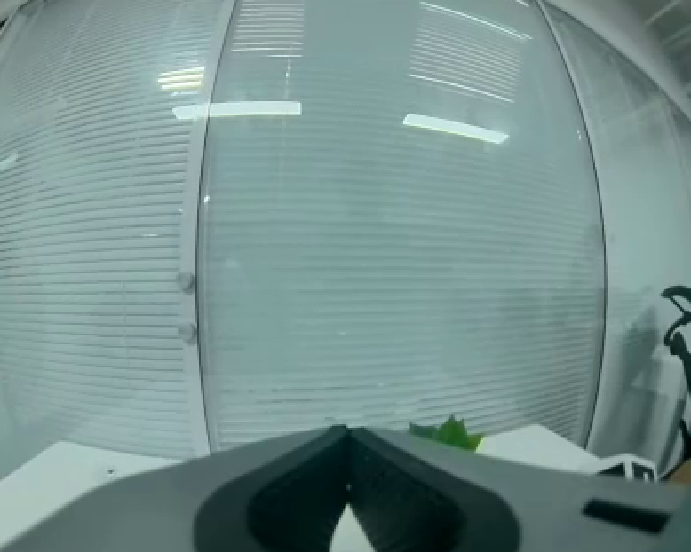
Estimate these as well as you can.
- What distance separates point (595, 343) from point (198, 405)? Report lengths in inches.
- Roughly 41.4 inches.
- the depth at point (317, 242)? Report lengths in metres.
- Maybe 0.503 metres.
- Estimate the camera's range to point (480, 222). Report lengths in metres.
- It's roughly 0.556 metres from the lens.
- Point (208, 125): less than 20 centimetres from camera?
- no
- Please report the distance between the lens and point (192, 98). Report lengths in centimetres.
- It's about 47.6 centimetres away.
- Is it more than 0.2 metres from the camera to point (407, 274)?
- yes
